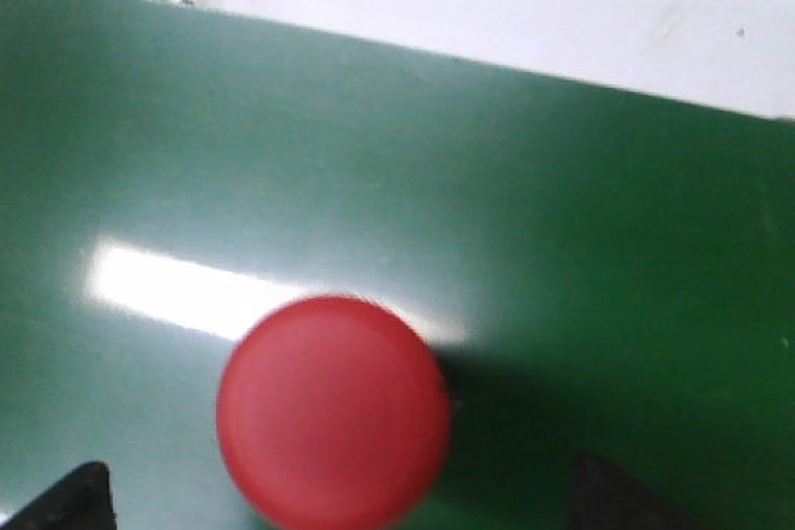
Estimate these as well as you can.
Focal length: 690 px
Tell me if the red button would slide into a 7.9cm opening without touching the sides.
yes
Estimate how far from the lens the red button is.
about 11.1cm
